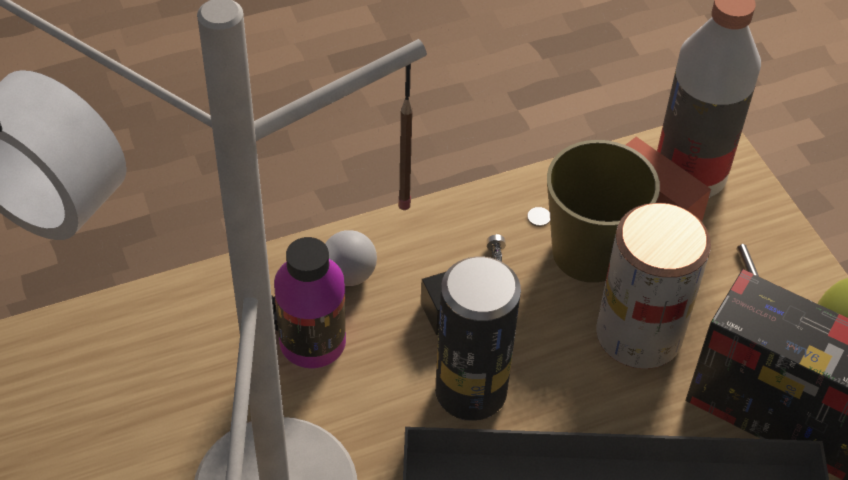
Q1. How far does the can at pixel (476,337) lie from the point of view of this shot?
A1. 0.93 metres.

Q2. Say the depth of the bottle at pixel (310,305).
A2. 0.99 metres.

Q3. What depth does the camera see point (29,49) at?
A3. 2.29 metres.

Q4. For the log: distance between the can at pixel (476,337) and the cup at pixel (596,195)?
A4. 0.23 metres.

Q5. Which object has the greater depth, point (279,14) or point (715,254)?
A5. Point (279,14).

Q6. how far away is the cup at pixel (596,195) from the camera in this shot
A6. 1.11 metres.

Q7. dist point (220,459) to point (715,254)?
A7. 0.43 metres.

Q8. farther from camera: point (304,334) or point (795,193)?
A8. Point (795,193).

